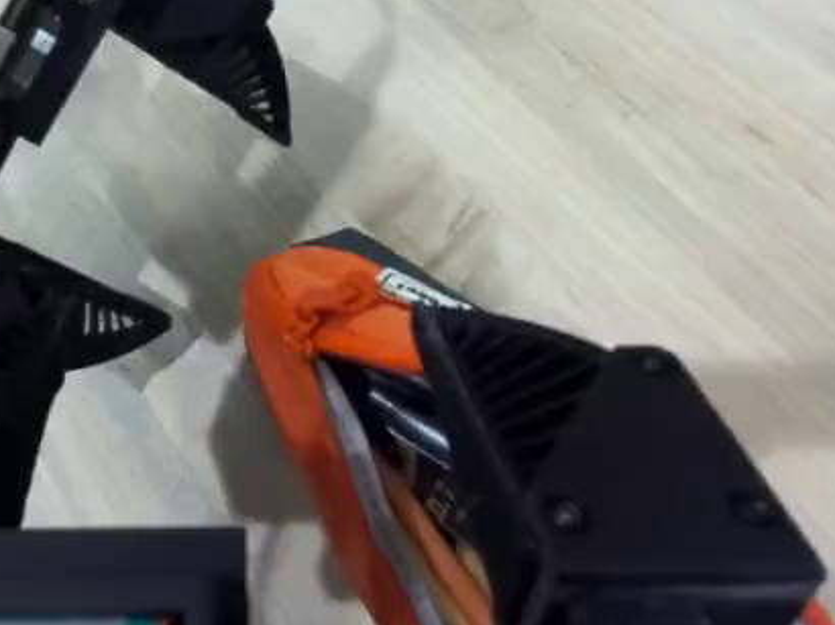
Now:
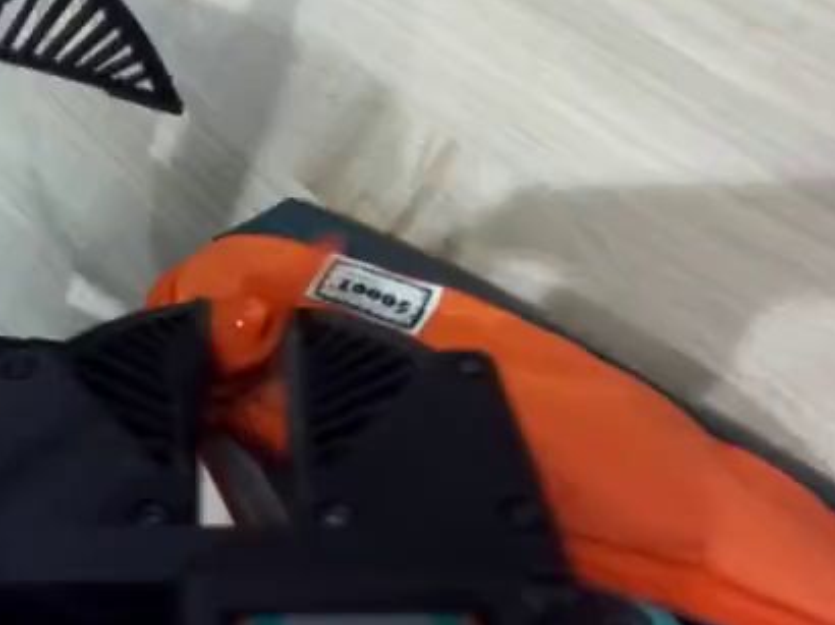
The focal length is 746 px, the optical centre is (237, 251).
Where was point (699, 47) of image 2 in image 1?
[671, 180]
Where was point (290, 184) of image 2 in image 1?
[349, 218]
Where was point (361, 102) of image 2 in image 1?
[417, 168]
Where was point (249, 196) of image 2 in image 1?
[314, 222]
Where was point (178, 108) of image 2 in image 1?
[288, 141]
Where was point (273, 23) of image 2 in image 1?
[359, 95]
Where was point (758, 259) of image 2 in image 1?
[690, 336]
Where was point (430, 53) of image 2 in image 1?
[477, 144]
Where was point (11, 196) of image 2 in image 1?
[108, 184]
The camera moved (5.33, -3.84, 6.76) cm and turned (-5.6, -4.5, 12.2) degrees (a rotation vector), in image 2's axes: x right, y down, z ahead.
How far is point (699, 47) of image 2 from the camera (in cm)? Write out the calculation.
Same point in image 1: (671, 180)
Lens distortion: small
With the camera's turn undone = (671, 180) rotated by (5.6, 4.5, -12.2) degrees = (728, -3)
Disparity in y = -3 − 47 = -50 px
Pixels from centre = -3 − 251 = -254 px
Depth = (focal length × move down − pixels from centre × move ahead) ÷ disparity = (746 × (-3.84) − (-254) × 6.76) ÷ (-50) = (-2864.64 − (-1717.04)) ÷ (-50) = -1147.6 ÷ (-50) = 23.0 cm
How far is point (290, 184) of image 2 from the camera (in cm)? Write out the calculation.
Same point in image 1: (349, 218)
Lens distortion: small
With the camera's turn undone = (349, 218) rotated by (5.6, 4.5, -12.2) degrees = (393, 114)
Disparity in x = 393 − 290 = 103 px
Pixels from centre = 393 − 237 = 156 px
Depth = (focal length × move right − pixels from centre × move ahead) ÷ disparity = (746 × 5.33 − 156 × 6.76) ÷ 103 = (3976.18 − 1054.56) ÷ 103 = 2921.62 ÷ 103 = 28.4 cm
